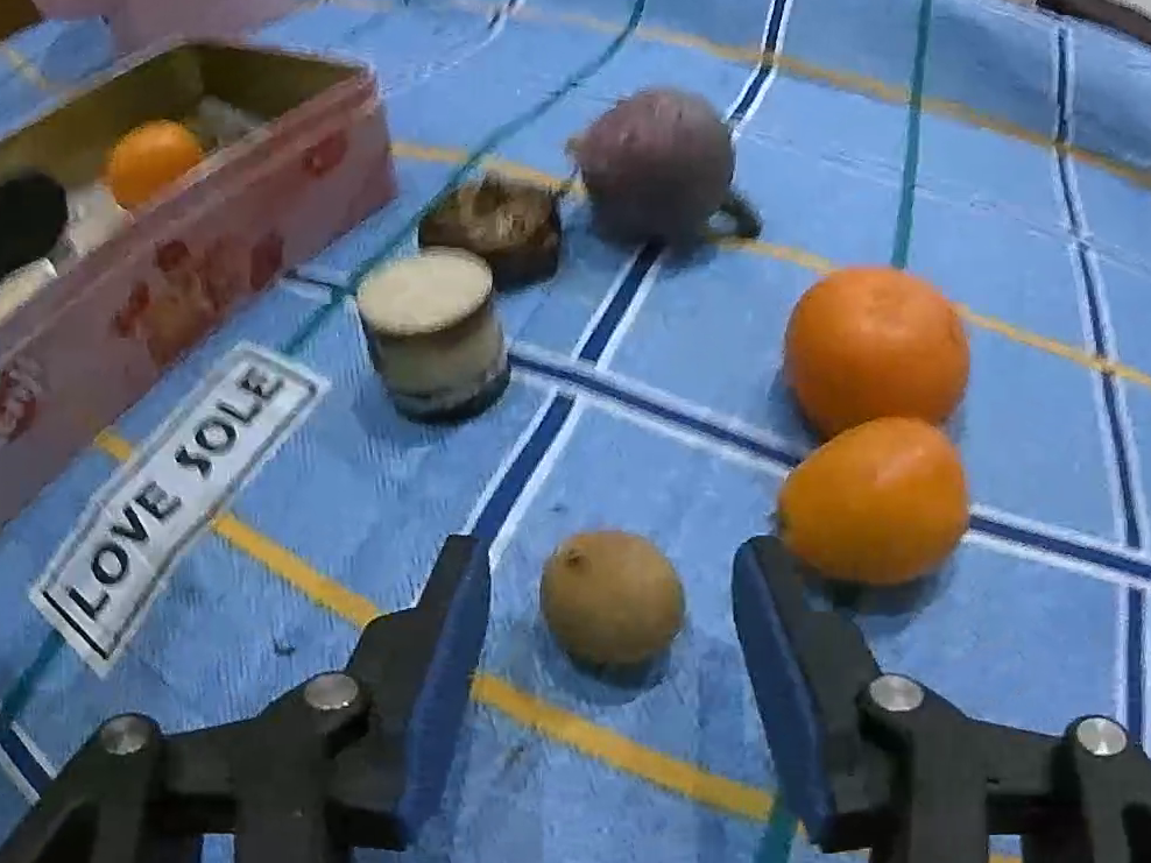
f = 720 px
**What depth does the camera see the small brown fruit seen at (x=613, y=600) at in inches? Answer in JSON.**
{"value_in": 4.7}

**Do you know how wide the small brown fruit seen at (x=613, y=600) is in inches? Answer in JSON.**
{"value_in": 1.1}

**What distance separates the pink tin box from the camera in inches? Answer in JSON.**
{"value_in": 6.8}

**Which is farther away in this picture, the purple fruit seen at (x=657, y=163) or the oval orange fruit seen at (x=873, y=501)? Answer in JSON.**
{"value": "purple fruit"}

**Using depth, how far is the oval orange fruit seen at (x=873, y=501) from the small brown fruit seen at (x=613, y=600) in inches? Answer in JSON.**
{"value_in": 2.0}

